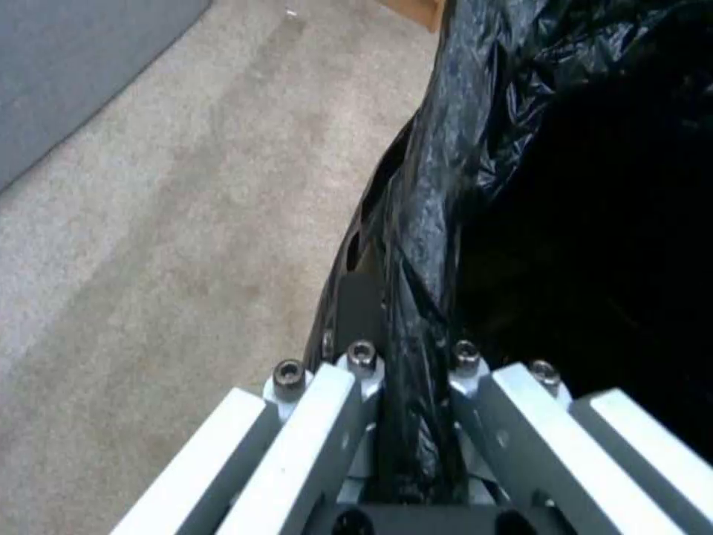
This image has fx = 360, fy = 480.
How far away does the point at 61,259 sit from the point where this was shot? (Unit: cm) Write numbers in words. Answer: forty-two centimetres
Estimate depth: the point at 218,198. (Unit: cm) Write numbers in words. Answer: fifty-two centimetres
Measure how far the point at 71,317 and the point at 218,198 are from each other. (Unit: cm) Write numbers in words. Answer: twenty-one centimetres
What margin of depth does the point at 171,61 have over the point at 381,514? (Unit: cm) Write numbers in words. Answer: fifty-six centimetres
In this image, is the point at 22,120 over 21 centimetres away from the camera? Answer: yes
